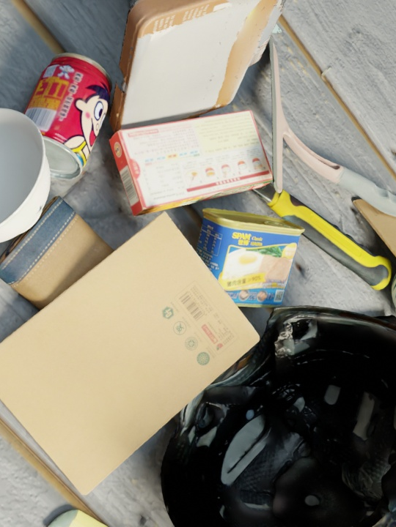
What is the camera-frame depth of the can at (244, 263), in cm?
65.9
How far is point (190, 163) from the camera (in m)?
0.632
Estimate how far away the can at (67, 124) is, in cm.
59.5
